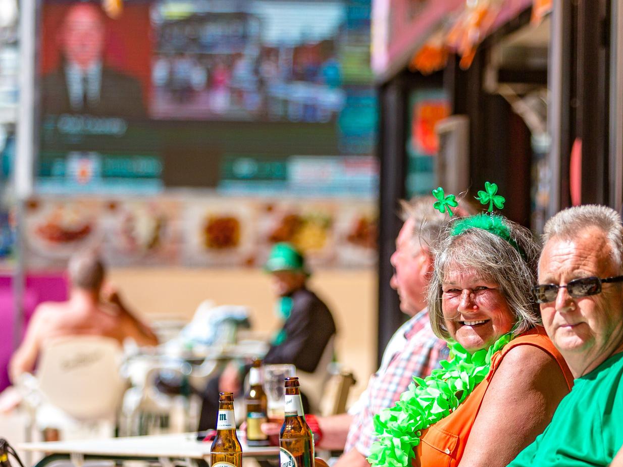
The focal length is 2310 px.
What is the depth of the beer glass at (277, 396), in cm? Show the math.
Opposite edges: (279, 364), (279, 421)
Physical span ≈ 19.3 cm
Span in pixels = 421 − 364 = 57 px
Depth = focal length × physical span / span in pixels = 2310 × 19.3 / 57 = 782.2 cm
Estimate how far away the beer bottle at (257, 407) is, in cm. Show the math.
Opposite edges: (254, 359), (258, 446)
Physical span ≈ 27.8 cm
Span in pixels = √((258 − 254)² + (446 − 359)²) = 87 px
Depth = focal length × physical span / span in pixels = 2310 × 27.8 / 87 = 738.1 cm
